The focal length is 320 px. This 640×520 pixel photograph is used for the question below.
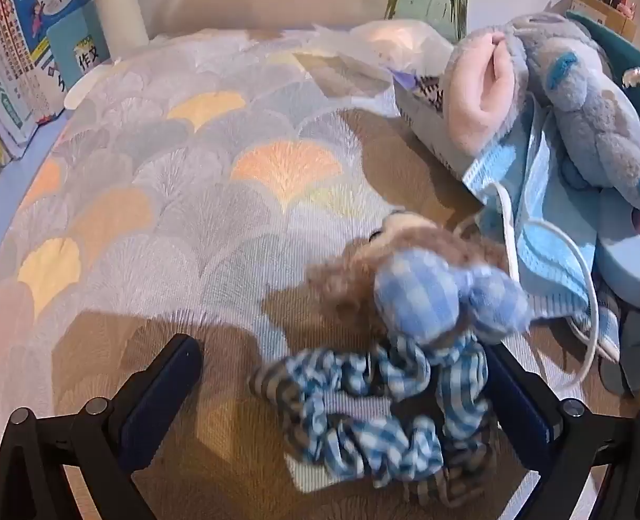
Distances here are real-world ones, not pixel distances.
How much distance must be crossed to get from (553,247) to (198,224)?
0.480ft

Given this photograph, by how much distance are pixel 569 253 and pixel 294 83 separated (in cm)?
20.0

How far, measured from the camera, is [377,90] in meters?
0.198

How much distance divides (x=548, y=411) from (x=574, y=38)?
14.8cm

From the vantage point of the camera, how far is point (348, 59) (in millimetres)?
220

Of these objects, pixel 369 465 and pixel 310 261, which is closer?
pixel 369 465

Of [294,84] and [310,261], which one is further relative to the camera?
[294,84]

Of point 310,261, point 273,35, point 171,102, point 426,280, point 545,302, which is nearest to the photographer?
point 426,280

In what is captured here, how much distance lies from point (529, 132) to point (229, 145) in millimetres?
151

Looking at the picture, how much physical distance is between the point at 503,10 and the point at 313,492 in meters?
0.475

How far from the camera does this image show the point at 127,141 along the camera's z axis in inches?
7.02

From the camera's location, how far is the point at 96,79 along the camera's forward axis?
240 mm

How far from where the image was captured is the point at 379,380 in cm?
8.9

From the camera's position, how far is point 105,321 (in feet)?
0.375

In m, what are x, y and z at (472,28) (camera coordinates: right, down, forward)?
(0.188, -0.287, 0.292)

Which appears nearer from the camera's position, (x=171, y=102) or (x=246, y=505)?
(x=246, y=505)

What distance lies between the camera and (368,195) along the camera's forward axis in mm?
147

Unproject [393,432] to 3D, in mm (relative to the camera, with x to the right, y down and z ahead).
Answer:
(19, 46, 75)

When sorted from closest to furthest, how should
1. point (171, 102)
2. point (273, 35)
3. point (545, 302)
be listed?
point (545, 302)
point (171, 102)
point (273, 35)

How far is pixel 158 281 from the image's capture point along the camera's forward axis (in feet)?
0.410

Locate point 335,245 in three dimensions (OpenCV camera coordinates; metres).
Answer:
(0.006, -0.006, 0.132)

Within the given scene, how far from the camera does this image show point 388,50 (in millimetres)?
177

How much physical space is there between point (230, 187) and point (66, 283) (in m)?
0.099
